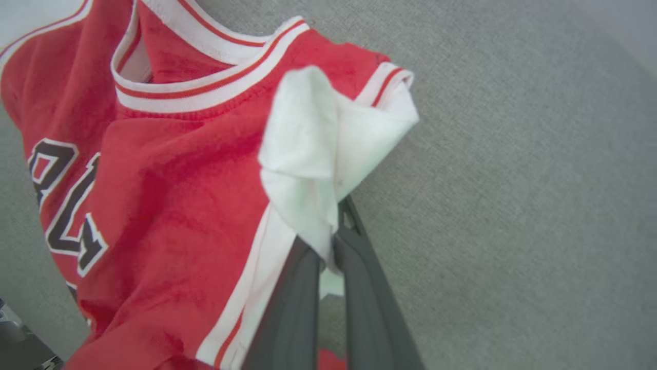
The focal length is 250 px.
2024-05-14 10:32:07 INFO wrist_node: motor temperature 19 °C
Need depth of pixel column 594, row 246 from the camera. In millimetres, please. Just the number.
175
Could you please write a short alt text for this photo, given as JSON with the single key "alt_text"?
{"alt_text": "A gripper holding white cloth above a red and white sports jersey on a grey surface"}
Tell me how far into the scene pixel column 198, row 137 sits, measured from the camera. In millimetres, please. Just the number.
132
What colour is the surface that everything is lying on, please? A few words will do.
Mostly grey
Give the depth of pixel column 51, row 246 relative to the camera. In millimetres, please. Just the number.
132
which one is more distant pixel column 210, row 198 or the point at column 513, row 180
point at column 513, row 180
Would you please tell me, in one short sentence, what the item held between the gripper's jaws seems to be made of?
It seems to be made of soft fabric.
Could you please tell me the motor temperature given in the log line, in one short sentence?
The motor temperature in the log line is 19 °C.
